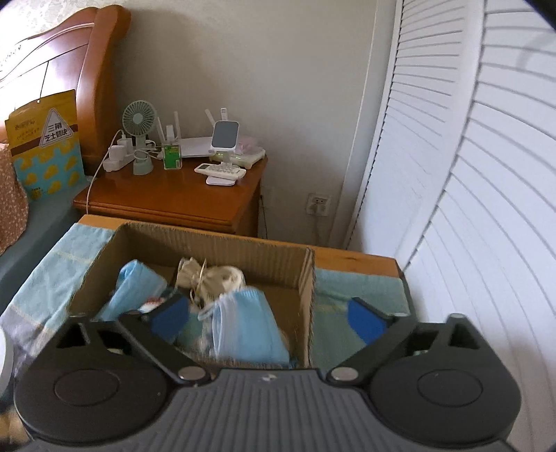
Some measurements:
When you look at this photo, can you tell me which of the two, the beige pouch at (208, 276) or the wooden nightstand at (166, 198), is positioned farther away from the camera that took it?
the wooden nightstand
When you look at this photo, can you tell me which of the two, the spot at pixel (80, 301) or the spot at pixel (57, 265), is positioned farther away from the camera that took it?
the spot at pixel (57, 265)
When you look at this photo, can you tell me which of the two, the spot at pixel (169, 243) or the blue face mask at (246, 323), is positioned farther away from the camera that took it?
the spot at pixel (169, 243)
